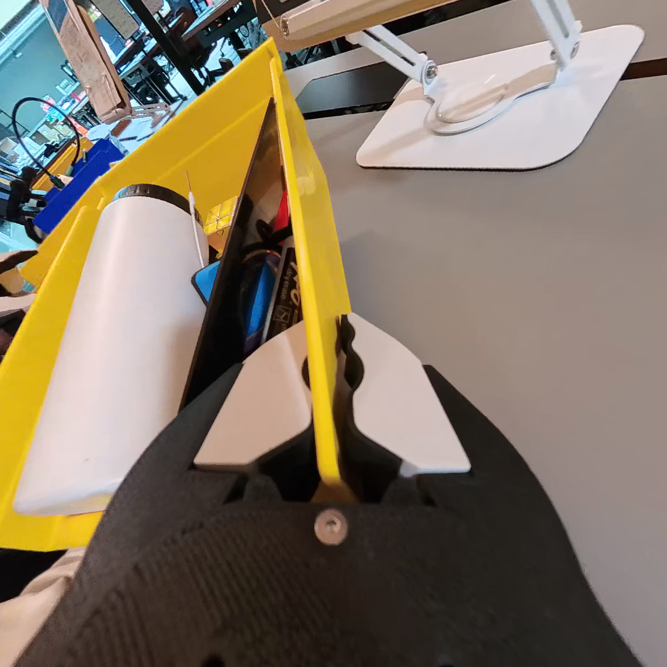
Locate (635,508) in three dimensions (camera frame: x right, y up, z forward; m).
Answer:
(0.138, -0.080, 0.128)

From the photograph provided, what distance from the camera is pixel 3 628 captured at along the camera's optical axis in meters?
0.254

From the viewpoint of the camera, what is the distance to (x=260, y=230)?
0.519ft

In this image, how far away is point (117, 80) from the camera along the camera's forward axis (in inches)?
33.43

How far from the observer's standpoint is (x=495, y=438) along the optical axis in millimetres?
72

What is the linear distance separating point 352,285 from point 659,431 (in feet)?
0.696

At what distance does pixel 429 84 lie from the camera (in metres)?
0.329

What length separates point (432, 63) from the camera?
320 millimetres

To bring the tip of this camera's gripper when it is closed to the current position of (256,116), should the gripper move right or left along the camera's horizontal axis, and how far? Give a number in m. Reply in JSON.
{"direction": "left", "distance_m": 0.061}

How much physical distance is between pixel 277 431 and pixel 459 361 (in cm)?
15.6

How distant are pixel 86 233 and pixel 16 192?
3.431 ft

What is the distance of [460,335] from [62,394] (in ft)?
0.753

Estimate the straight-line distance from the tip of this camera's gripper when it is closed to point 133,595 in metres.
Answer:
0.117

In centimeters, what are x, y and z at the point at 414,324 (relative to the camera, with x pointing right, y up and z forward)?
(6.3, 0.7, 22.0)

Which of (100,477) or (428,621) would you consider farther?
(100,477)

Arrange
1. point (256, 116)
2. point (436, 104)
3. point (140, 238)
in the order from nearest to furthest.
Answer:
1. point (140, 238)
2. point (256, 116)
3. point (436, 104)

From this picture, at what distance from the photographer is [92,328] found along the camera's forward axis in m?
0.144

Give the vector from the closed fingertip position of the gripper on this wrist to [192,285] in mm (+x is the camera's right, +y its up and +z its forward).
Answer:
(-84, 22, 22)

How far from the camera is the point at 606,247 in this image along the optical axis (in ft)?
0.591

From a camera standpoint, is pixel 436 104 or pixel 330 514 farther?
pixel 436 104

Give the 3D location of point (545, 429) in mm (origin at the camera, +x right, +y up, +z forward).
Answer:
(117, -53, 155)

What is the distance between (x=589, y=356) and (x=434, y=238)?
0.142 meters

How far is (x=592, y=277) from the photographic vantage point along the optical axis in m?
0.176

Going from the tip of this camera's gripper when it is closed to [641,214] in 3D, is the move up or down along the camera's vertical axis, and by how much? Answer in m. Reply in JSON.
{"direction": "up", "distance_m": 0.069}

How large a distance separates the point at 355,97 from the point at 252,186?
395 millimetres

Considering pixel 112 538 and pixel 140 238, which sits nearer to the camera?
pixel 112 538

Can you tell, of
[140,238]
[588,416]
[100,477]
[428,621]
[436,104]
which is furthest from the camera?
[436,104]
